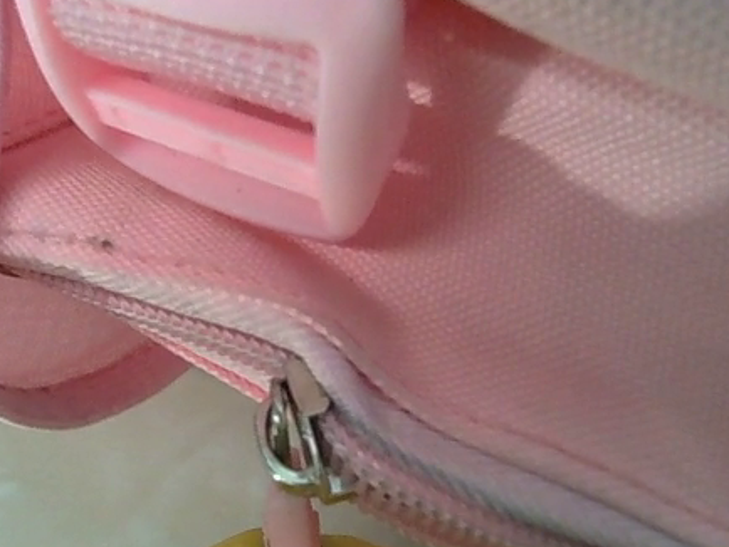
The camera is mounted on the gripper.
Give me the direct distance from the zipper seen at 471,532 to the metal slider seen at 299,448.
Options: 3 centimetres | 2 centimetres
2 centimetres
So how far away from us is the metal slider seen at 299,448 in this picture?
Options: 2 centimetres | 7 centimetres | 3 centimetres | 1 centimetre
7 centimetres
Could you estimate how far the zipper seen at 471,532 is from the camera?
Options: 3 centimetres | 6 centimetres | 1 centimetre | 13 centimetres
6 centimetres
